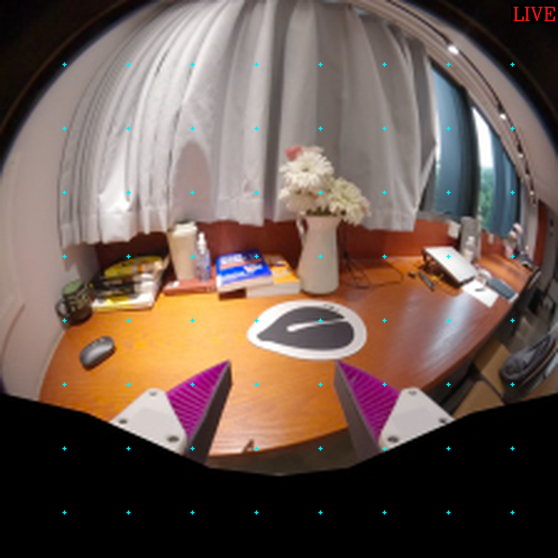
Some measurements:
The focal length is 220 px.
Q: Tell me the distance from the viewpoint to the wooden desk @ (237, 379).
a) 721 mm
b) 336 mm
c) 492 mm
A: b
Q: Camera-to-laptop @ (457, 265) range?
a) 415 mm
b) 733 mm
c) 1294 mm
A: b
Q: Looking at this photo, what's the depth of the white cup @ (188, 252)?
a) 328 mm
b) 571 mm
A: b
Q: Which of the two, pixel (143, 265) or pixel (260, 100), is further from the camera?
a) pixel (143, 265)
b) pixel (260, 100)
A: a
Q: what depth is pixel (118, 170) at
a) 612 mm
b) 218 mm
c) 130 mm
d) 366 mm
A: d
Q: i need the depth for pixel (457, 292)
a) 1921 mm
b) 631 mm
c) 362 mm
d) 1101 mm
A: b
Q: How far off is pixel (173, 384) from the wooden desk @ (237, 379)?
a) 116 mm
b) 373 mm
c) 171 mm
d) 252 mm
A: a
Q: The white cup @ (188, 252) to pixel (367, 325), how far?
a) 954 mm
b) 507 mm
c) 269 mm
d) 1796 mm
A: b
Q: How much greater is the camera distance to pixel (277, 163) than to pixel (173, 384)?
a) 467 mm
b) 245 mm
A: b
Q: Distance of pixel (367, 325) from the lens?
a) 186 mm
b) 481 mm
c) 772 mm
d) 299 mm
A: b
